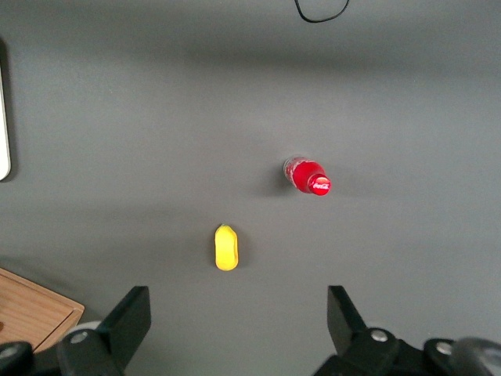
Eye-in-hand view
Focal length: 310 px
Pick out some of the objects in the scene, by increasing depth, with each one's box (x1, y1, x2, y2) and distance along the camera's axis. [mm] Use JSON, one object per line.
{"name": "red soda bottle", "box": [284, 156, 331, 196], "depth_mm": 460}
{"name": "yellow block", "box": [214, 224, 239, 271], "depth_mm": 566}

